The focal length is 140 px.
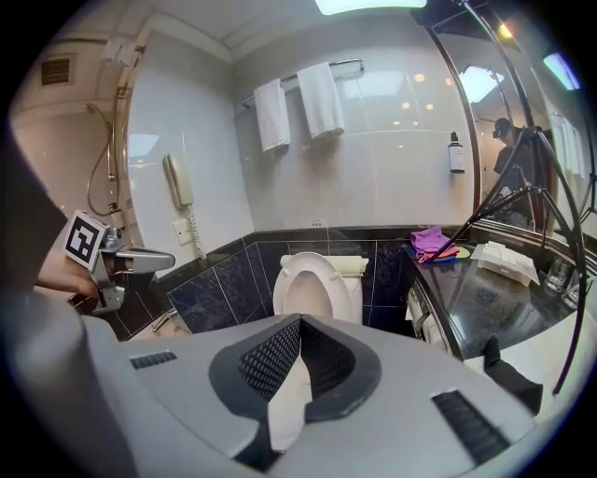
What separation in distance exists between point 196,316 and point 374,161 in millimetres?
994

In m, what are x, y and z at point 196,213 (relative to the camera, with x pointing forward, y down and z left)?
(0.517, -0.128, 0.439)

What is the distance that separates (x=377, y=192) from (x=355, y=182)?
3.98 inches

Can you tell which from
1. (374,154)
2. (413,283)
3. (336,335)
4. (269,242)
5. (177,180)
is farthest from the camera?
(269,242)

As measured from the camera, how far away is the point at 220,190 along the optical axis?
624mm

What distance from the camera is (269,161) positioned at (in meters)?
0.66

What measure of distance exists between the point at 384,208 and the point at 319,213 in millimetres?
295

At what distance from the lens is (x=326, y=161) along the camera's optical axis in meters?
0.56

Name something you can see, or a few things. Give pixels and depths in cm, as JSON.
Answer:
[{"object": "seat", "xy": [312, 280], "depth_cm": 56.1}]

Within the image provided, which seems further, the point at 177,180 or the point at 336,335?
the point at 177,180

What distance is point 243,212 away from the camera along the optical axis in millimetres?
777

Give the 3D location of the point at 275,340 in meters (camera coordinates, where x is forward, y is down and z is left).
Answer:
(0.077, 0.060, 0.015)

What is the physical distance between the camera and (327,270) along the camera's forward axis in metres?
0.52

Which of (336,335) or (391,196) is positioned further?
(391,196)

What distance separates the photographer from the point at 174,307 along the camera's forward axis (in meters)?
0.41

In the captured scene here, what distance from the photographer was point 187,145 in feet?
1.42

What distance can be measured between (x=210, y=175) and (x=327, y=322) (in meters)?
0.75

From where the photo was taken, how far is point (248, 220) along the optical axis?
81.3 cm
